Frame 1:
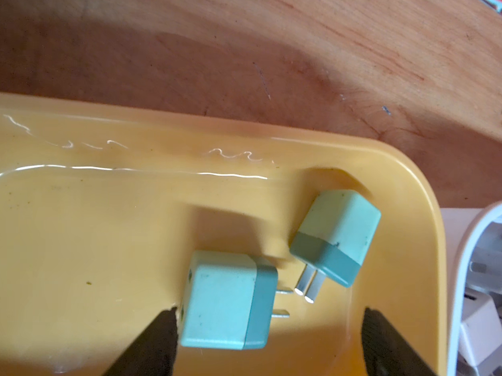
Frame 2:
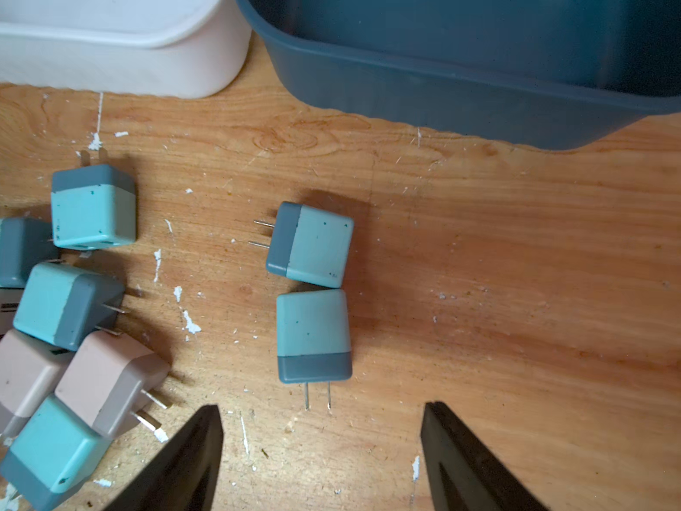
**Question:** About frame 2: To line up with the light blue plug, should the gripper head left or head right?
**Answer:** left

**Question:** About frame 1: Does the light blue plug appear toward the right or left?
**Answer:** right

